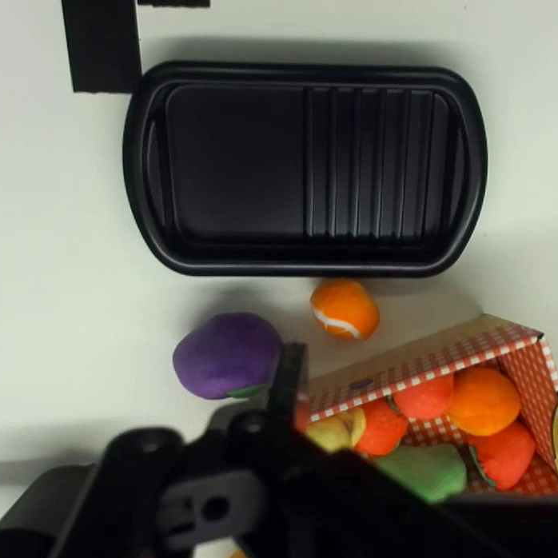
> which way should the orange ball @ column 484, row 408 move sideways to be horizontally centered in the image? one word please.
left
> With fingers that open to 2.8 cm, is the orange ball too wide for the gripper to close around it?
yes
